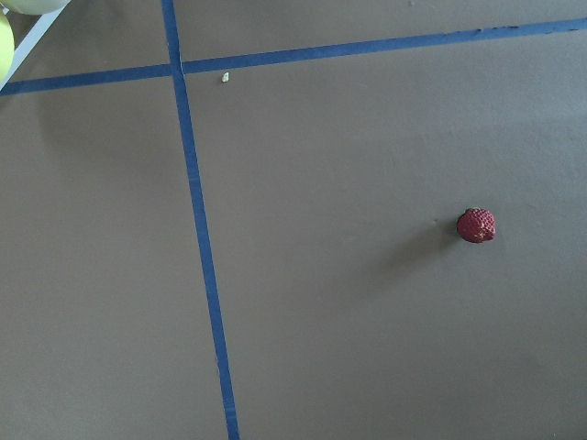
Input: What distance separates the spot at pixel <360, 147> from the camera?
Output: approximately 14.7 inches
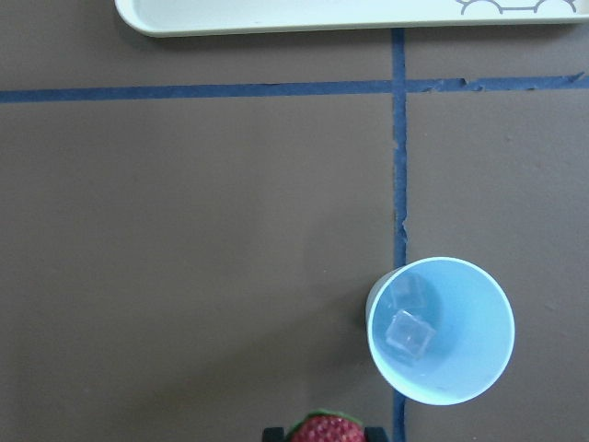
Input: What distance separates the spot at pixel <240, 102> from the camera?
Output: approximately 12.7 inches
